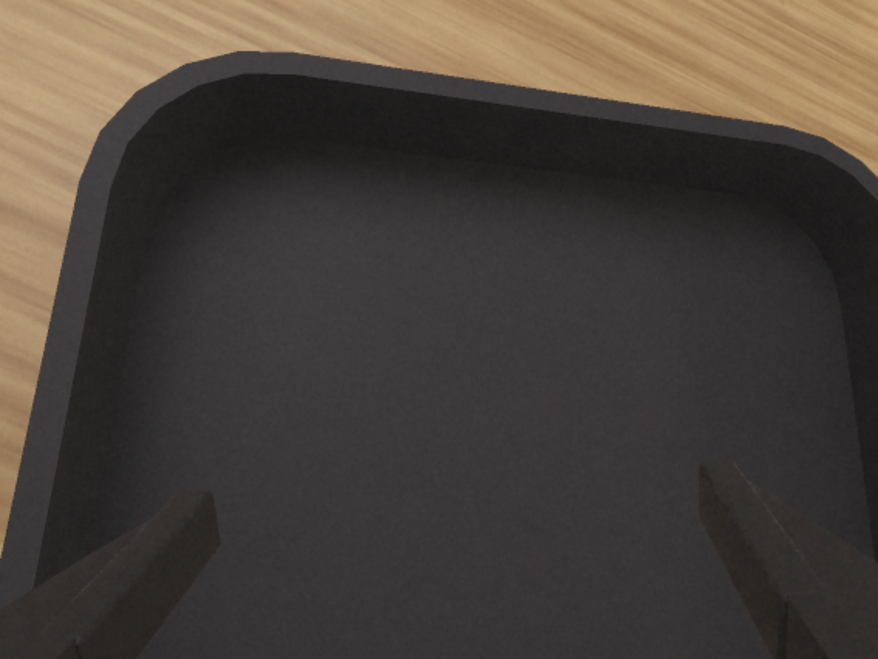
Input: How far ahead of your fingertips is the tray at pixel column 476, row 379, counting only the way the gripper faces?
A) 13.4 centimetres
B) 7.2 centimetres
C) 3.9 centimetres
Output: A)
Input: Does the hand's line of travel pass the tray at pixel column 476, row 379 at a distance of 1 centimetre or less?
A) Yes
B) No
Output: B)
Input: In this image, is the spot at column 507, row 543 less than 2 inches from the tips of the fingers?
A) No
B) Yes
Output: A)
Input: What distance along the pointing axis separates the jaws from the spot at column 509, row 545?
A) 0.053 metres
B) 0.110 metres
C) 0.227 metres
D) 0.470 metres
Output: B)
